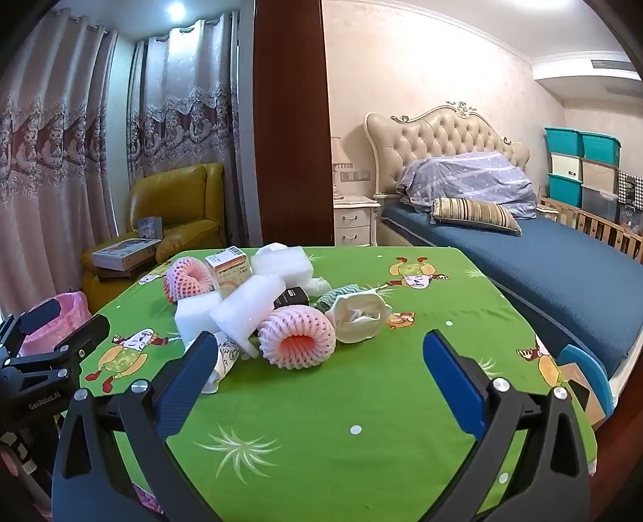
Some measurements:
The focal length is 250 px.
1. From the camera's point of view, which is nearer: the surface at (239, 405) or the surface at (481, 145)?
the surface at (239, 405)
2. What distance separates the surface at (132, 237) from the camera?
approximately 1.33 meters
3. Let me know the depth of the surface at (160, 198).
approximately 1.47 meters
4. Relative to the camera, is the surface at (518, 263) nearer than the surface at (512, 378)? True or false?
false
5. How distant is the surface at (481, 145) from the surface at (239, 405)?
approximately 2.67 meters
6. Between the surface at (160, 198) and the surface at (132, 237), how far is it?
approximately 0.35 meters
